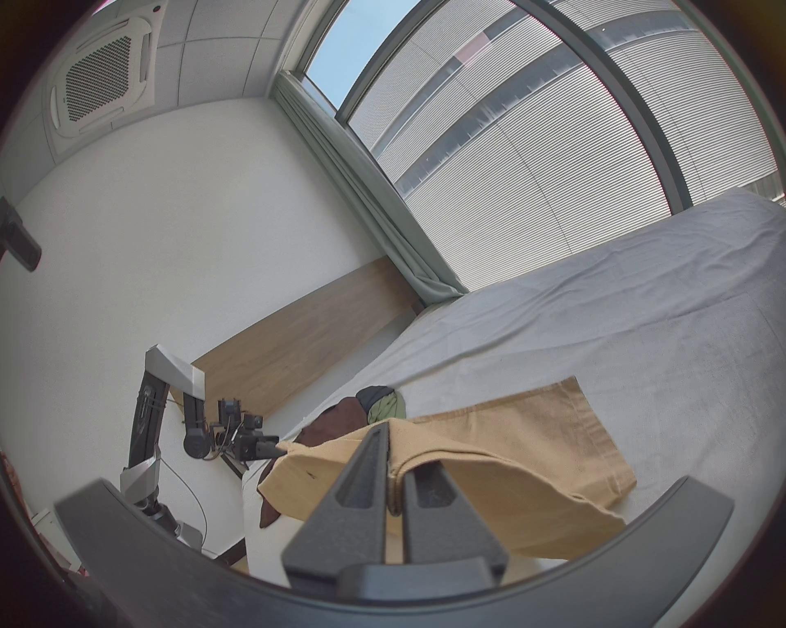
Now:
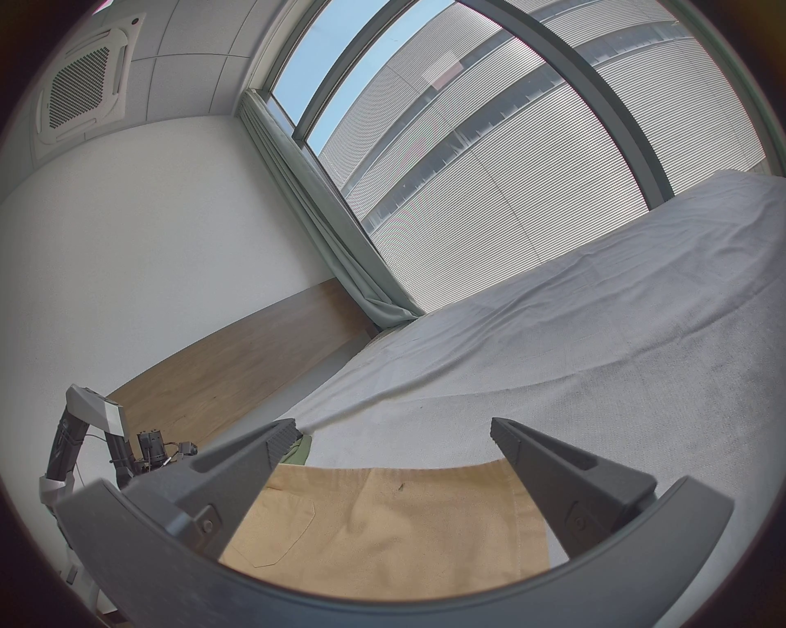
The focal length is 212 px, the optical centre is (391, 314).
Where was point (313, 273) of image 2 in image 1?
[364, 252]
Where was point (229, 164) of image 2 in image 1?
[273, 147]
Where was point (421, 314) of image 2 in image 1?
[466, 292]
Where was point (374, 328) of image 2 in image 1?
[419, 304]
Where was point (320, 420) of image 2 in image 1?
[404, 378]
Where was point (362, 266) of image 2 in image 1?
[413, 247]
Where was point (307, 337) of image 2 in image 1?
[364, 311]
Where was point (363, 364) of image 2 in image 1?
[422, 334]
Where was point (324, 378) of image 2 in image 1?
[380, 348]
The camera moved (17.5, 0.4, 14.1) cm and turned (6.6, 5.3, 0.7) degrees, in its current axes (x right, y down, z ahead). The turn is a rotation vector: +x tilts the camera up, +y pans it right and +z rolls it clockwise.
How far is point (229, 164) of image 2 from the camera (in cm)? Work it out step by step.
In image 1: (273, 147)
Lens distortion: too large to triangulate
Depth: about 108.5 cm
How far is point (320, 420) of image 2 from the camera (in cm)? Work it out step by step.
In image 1: (404, 378)
Lens distortion: too large to triangulate
Depth: about 52.0 cm
